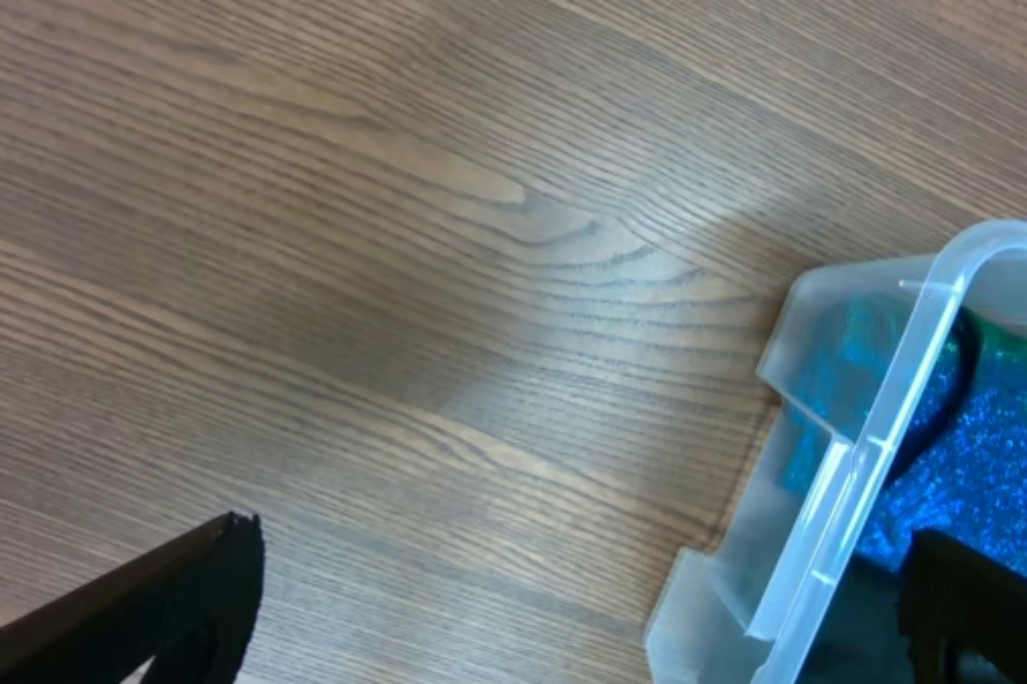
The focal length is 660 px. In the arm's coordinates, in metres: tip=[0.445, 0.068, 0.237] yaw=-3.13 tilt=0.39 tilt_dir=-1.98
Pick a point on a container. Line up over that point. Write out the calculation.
Container: at (762, 630)
Where the gripper would land: (496, 340)
Error right in the picture ~ 0.089 m
Error up in the picture ~ -0.089 m
Picture right, in the arm's axes = (cos(yaw), sin(yaw)) = (cos(-3.13), sin(-3.13)) = (-1.000, -0.012)
Picture up, in the arm's axes = (-sin(yaw), cos(yaw)) = (0.012, -1.000)
Move = error right * picture right + error up * picture up = 0.089 * (-1.000, -0.012) + (-0.089) * (0.012, -1.000) = (-0.090, 0.088) m
Goal = tip + move = (0.445, 0.068) + (-0.090, 0.088) = (0.355, 0.156) m
Distance to move = sqrt((-0.090)**2 + 0.088**2) = 0.126 m
Lined up already (within 0.02 m)? 0.126 >= 0.02, so no
